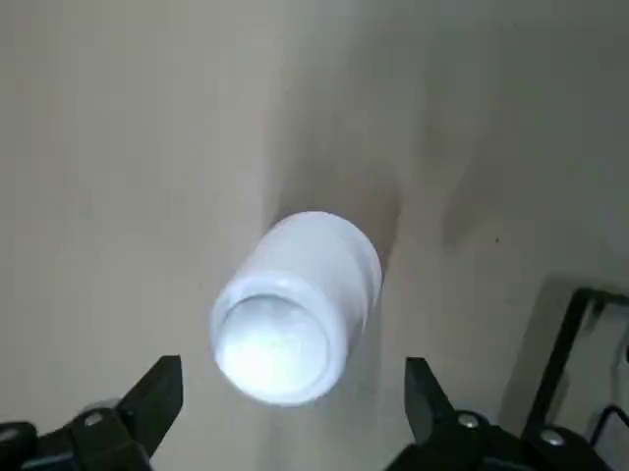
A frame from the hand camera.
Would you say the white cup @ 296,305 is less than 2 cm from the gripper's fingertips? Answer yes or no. no
